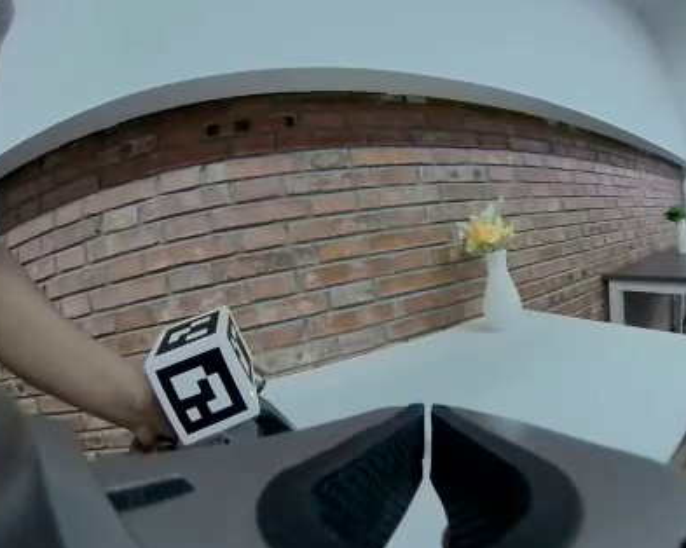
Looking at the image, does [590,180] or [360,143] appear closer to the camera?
[360,143]

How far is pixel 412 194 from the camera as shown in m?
0.696

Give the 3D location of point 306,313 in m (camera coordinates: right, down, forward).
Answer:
(-0.091, 0.095, 0.663)

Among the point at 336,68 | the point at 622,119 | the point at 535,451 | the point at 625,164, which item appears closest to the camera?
the point at 535,451

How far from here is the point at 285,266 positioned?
0.658 metres

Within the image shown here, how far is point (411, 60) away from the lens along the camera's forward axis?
1.793 feet

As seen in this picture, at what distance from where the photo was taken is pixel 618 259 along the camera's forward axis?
81.7 centimetres

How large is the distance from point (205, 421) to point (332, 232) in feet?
1.762

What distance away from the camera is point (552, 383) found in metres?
0.297

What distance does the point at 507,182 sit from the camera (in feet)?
2.405

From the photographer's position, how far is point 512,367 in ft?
1.267

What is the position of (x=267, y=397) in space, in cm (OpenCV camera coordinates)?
(-16.8, 25.6, 54.9)

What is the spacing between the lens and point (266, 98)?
649 millimetres

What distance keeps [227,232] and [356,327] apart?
38.9cm

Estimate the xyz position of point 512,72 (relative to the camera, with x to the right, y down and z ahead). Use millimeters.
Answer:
(475, -645, 585)

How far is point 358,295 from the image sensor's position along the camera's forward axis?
678 mm

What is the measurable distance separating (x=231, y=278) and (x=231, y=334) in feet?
1.525

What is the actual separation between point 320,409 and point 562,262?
0.963 m

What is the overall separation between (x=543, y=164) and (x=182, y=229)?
3.831 feet

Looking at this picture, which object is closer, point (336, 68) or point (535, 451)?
point (535, 451)

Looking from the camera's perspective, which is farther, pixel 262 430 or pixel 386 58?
pixel 386 58

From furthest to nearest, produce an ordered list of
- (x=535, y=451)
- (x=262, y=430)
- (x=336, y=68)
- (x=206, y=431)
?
(x=336, y=68)
(x=262, y=430)
(x=206, y=431)
(x=535, y=451)

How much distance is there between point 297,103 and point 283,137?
10.4 cm
